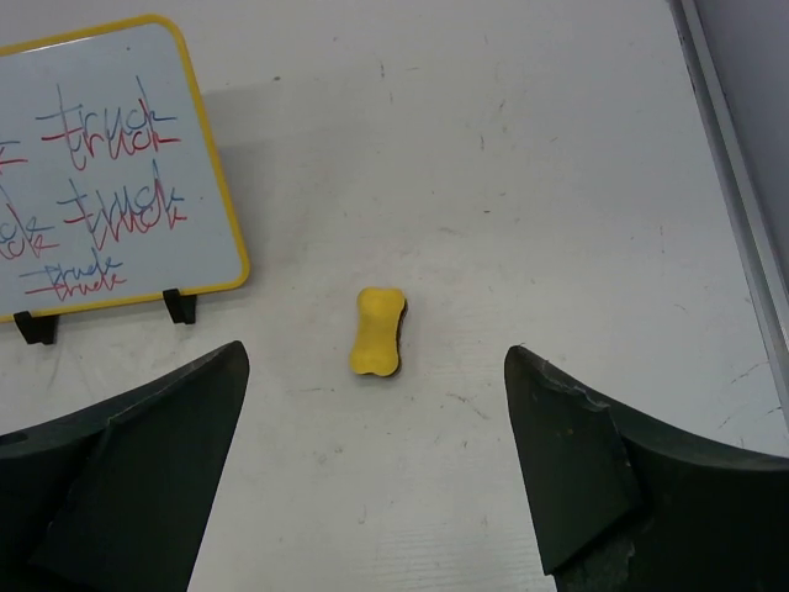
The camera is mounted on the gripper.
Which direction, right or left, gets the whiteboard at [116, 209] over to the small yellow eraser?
Right
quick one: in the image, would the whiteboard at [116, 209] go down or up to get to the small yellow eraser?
Down
